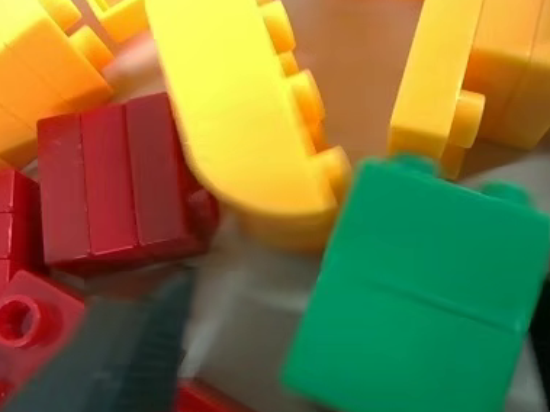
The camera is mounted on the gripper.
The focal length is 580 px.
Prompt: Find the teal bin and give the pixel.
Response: No teal bin visible

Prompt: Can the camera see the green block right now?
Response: Yes

